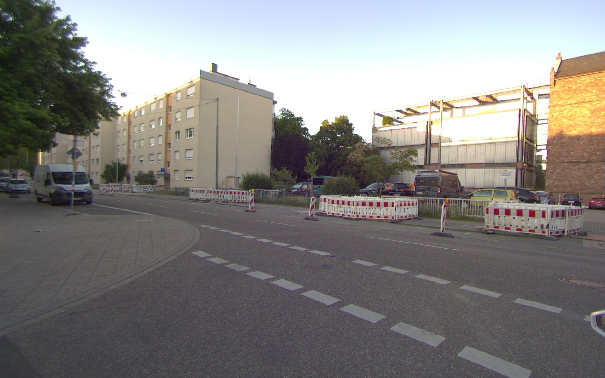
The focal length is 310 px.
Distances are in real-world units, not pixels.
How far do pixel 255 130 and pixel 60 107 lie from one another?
3189cm

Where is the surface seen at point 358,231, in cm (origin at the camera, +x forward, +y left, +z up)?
(1063, -184, -132)

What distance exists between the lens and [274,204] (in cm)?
2312

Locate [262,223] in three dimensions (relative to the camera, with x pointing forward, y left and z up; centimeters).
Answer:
(1103, 150, -110)

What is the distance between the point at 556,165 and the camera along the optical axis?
43237 millimetres

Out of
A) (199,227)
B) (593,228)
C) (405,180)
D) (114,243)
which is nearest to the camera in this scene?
(114,243)

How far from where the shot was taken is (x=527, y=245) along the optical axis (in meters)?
9.17

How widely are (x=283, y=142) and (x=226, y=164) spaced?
985cm

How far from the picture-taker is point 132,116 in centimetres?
5823

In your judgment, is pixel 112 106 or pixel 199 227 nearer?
pixel 199 227

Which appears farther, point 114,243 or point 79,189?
point 79,189

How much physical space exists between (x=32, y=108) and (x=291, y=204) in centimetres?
1516

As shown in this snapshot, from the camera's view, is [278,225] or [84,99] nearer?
[278,225]

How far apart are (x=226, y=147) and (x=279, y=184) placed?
17.5 metres

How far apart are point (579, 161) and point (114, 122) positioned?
8213 centimetres

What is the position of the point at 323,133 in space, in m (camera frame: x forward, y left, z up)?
(61.75, -3.76, 10.99)

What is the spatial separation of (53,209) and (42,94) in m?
5.50

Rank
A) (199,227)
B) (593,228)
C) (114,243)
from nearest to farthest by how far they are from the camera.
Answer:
(114,243) < (199,227) < (593,228)

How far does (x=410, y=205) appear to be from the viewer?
17.5 meters

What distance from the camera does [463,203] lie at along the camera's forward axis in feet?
62.3

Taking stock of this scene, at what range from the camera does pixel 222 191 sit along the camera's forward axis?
28.0m

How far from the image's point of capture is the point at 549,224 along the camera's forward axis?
1150cm

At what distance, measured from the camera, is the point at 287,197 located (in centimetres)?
2656
